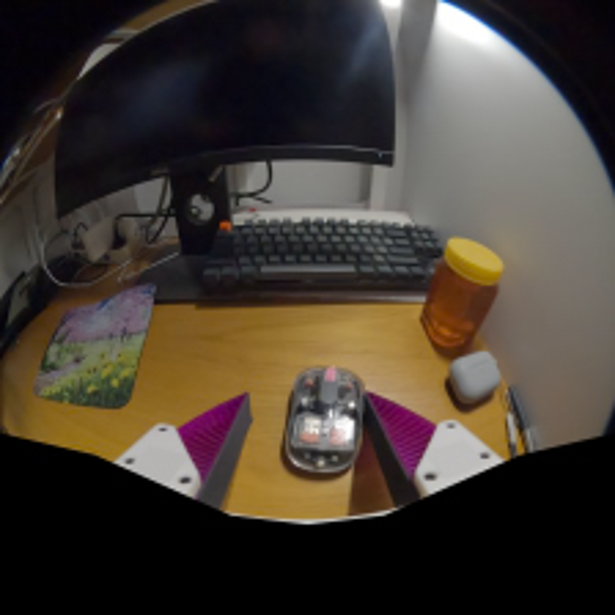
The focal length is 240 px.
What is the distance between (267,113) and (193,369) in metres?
0.288

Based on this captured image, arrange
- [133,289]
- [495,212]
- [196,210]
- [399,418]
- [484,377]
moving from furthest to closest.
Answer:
1. [196,210]
2. [133,289]
3. [495,212]
4. [484,377]
5. [399,418]

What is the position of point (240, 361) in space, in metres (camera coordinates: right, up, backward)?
(-0.071, -0.057, -0.243)

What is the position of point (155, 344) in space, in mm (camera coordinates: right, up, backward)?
(-190, -47, -253)

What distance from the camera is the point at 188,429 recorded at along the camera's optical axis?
101 mm

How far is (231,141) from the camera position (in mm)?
209

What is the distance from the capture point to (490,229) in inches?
8.91

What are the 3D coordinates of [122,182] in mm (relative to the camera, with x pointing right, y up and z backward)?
(-247, 165, -209)

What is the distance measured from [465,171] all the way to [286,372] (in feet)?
1.182

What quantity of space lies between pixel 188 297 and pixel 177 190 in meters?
0.187

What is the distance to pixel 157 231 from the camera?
375 mm

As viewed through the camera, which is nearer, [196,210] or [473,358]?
[473,358]

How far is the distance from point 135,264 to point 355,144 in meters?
0.466

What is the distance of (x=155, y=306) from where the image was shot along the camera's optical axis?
0.309 m

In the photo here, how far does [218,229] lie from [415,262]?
313 mm

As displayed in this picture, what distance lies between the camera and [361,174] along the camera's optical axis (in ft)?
1.562

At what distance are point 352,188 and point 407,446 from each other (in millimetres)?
532

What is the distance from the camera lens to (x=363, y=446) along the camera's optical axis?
174 millimetres

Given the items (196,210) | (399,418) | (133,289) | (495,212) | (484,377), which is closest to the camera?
(399,418)

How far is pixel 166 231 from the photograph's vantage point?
1.571 feet

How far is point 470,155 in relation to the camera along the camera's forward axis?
0.725 ft

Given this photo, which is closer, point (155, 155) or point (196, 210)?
point (155, 155)
